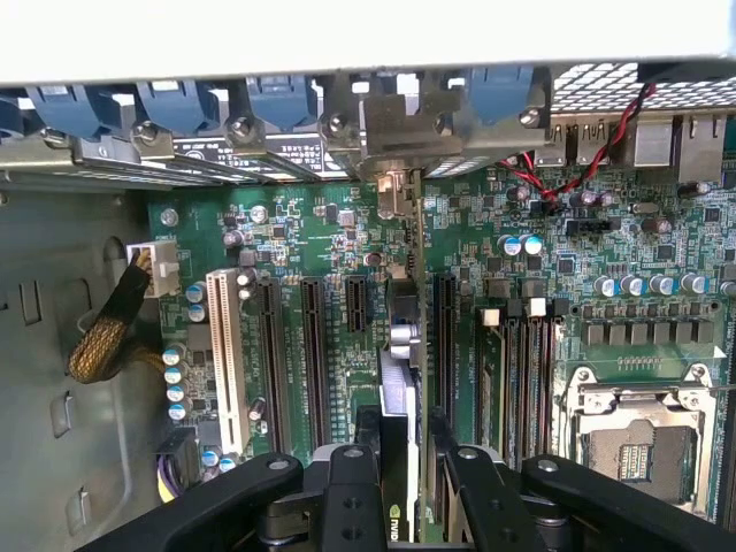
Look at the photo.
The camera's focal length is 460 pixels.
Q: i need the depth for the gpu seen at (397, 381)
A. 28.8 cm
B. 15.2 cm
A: B
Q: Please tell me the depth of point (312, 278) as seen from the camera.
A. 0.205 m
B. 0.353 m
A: A
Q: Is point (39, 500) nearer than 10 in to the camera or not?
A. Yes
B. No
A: A
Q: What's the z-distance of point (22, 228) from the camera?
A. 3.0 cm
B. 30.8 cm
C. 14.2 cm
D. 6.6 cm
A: C
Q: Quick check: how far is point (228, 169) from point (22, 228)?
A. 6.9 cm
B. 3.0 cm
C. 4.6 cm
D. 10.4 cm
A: A
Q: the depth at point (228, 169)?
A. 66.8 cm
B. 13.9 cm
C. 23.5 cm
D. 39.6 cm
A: B
